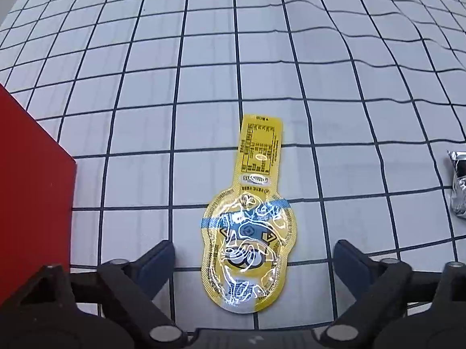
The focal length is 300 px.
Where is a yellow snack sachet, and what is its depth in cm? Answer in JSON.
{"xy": [247, 250], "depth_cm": 16.1}
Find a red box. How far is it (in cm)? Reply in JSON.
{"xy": [3, 195], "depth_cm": 10.4}
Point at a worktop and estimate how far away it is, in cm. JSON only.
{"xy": [298, 57], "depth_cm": 23.0}
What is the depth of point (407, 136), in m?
0.205
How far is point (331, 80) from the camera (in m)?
0.222
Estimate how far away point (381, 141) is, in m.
0.202
